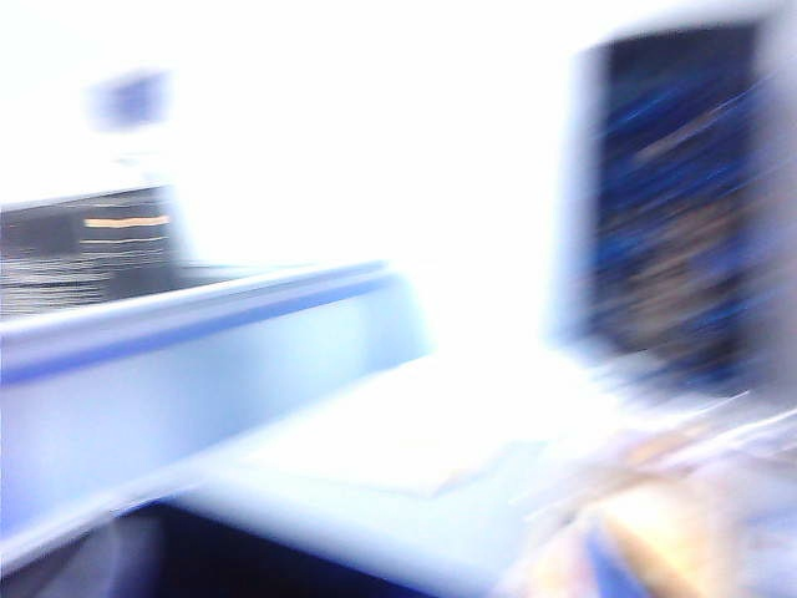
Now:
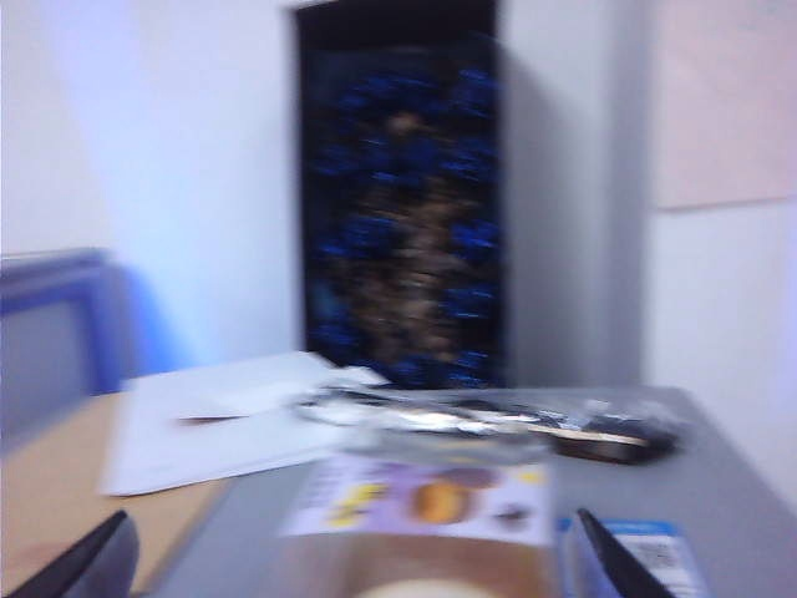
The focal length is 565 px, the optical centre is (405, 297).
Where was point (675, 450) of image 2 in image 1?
out of view
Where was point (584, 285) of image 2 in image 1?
out of view
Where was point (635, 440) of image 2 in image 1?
out of view
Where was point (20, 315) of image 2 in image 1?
[326, 304]
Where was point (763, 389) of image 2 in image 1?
out of view
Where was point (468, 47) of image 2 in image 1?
[716, 83]
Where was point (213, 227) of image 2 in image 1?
[464, 242]
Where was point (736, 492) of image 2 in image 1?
out of view
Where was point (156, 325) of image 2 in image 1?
[413, 320]
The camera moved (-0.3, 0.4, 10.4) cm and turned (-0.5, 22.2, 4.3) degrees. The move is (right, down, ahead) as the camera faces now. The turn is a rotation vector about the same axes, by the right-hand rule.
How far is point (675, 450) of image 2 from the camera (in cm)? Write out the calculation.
Match in image 1: out of view, so can't triangulate
Estimated depth: about 29.3 cm
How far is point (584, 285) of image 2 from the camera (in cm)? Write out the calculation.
Match in image 1: out of view, so can't triangulate
Estimated depth: about 66.6 cm
